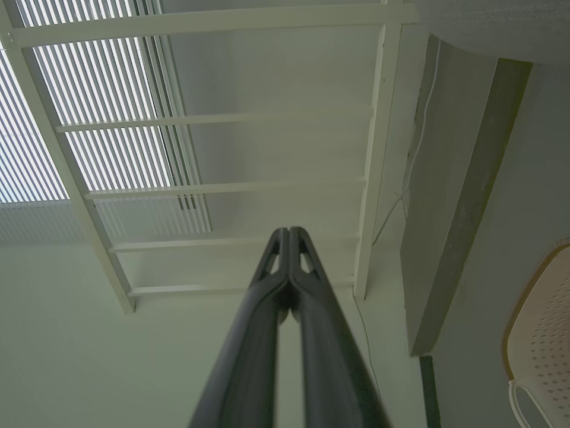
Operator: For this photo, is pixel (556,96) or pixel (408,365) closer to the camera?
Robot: pixel (556,96)
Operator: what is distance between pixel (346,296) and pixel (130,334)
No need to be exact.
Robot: 79 cm
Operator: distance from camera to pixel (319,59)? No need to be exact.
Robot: 88 cm
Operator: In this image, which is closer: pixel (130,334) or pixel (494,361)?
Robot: pixel (494,361)
